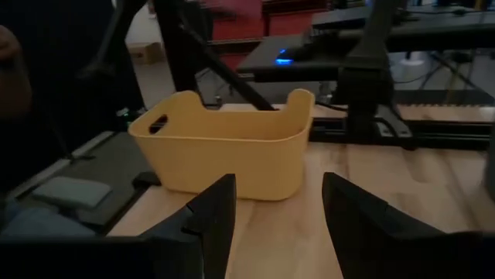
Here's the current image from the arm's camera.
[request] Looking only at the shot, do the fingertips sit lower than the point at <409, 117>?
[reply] Yes.
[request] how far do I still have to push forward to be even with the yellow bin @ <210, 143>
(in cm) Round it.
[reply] About 21 cm.
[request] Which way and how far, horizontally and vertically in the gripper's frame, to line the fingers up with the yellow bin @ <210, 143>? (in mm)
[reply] Move the gripper 62 mm left and 63 mm down.
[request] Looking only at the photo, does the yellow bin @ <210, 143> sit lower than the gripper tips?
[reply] No.
